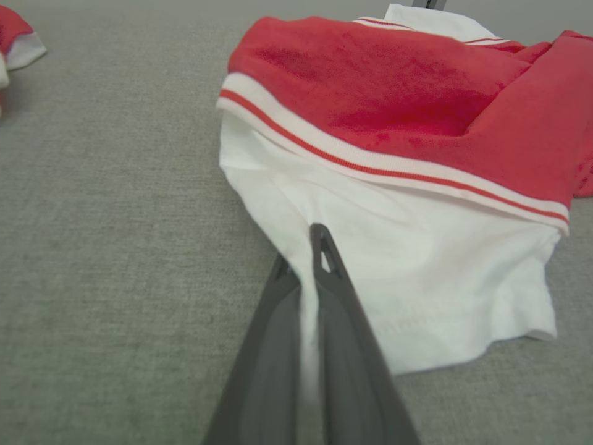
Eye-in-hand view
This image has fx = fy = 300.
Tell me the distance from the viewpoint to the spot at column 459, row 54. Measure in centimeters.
15 centimeters
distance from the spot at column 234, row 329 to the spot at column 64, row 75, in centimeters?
20 centimeters
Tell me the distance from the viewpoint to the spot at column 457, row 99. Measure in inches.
6 inches
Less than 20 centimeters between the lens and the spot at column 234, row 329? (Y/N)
Y
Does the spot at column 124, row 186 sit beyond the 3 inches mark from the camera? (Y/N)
Y
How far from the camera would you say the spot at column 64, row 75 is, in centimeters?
19 centimeters
